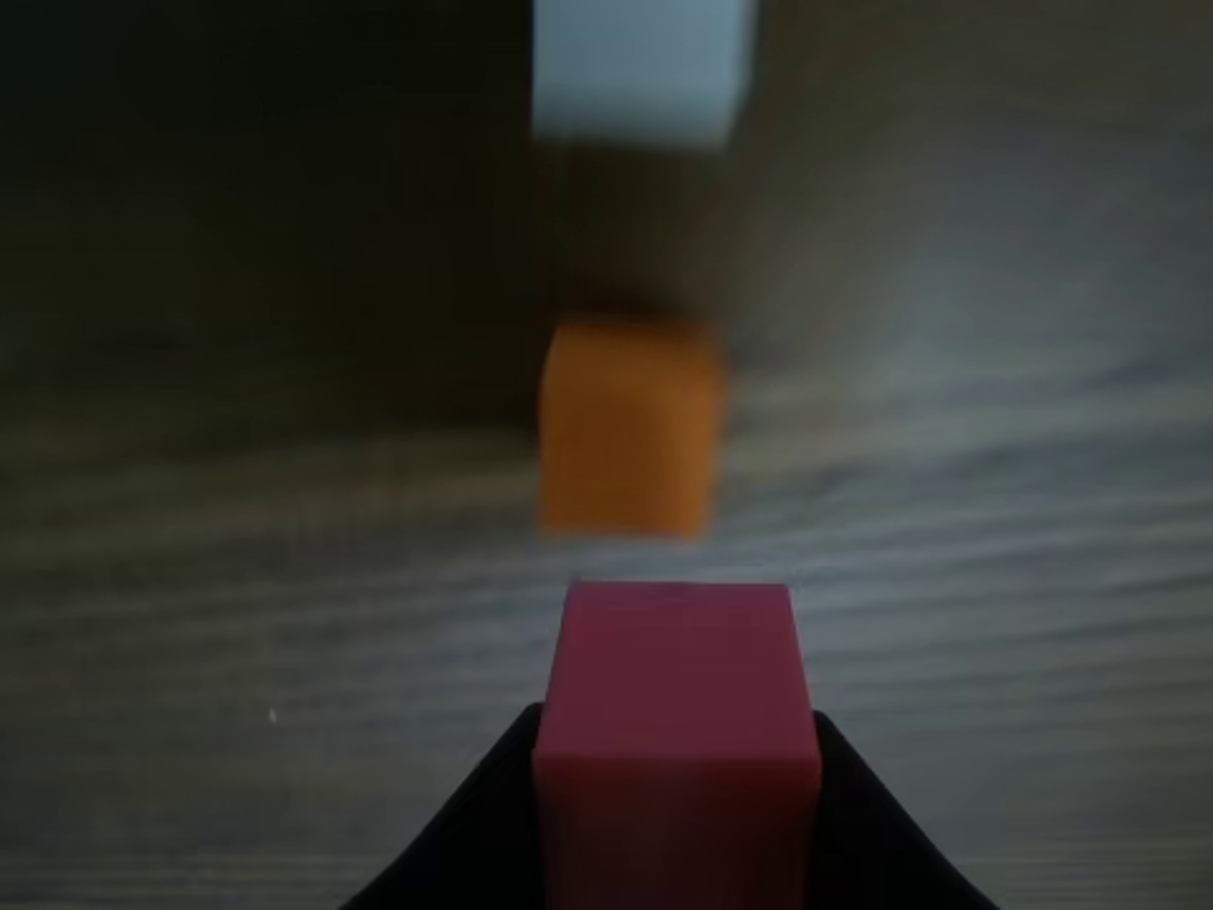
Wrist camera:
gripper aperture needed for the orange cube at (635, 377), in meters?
roughly 0.029 m
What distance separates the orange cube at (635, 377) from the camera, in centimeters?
roughly 13.0 cm
